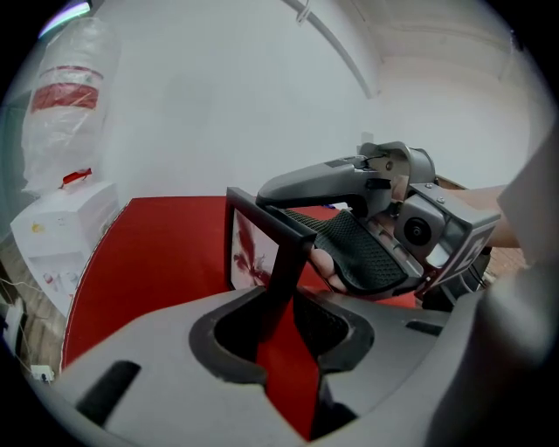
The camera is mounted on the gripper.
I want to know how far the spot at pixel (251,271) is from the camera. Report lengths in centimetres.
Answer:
Roughly 12.7 centimetres
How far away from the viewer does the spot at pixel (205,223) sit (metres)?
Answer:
Roughly 0.351 metres
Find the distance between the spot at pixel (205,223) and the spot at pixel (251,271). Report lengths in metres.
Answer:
Roughly 0.295 metres
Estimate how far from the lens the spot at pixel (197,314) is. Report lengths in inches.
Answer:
Roughly 1.9 inches
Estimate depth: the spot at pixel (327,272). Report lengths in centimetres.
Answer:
Roughly 10.3 centimetres
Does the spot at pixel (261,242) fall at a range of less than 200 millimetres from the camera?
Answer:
Yes
